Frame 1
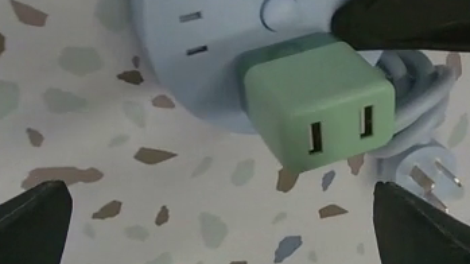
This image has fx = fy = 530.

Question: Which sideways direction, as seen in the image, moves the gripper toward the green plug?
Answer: right

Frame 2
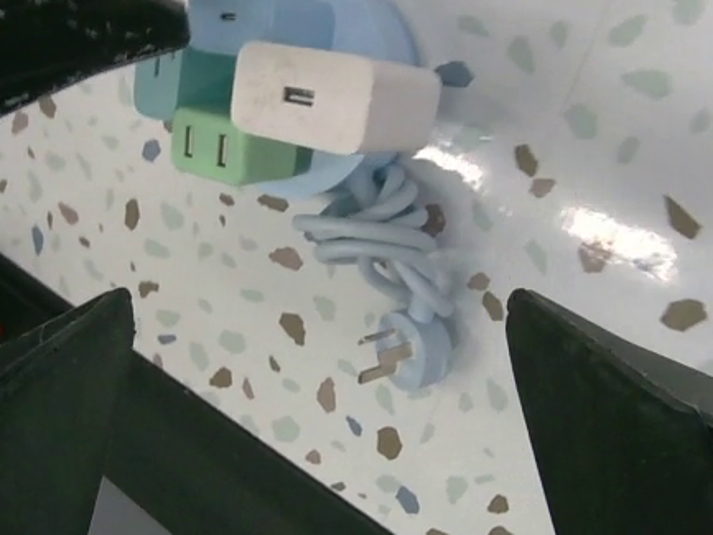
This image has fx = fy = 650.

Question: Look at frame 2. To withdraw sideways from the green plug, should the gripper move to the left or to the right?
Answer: right

